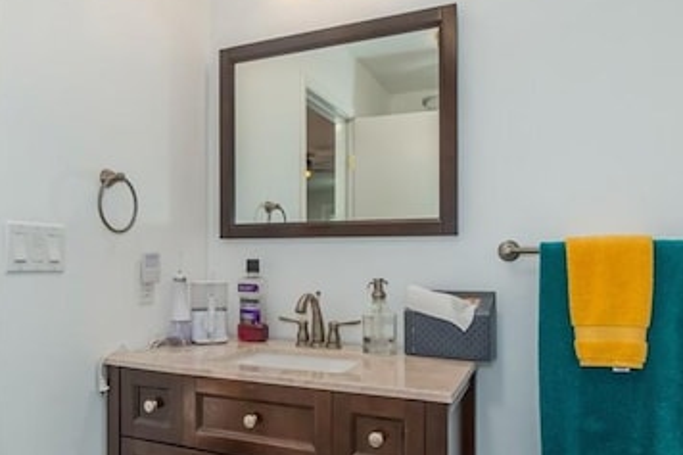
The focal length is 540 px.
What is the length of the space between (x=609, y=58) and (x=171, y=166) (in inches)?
51.1

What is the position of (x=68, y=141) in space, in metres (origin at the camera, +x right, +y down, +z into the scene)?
(-0.70, -0.22, 1.33)

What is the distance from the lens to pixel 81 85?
138cm

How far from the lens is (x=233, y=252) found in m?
1.87

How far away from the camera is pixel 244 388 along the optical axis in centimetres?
123

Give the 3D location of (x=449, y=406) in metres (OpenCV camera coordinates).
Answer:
(0.22, 0.36, 1.09)

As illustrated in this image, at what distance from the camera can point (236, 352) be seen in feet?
5.07

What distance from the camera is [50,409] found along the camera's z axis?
48.5 inches

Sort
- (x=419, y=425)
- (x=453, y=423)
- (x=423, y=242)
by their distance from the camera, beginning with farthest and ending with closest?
(x=423, y=242) > (x=453, y=423) > (x=419, y=425)

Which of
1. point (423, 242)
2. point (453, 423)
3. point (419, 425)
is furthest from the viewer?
point (423, 242)

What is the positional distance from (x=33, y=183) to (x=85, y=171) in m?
0.16

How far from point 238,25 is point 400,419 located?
4.79 ft

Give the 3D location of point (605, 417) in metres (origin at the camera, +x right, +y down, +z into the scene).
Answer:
(0.64, 0.47, 1.34)

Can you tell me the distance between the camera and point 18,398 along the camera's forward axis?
3.78ft

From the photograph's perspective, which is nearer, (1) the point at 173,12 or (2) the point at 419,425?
(2) the point at 419,425

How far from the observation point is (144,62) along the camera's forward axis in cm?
163

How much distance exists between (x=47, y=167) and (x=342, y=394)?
0.89 m

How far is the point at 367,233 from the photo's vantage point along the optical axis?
1.67m

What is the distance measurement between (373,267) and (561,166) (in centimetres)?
60

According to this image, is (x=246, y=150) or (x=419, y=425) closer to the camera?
(x=419, y=425)

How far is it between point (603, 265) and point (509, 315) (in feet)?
0.95

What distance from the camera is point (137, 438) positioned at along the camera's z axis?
132cm

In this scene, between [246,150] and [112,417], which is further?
[246,150]
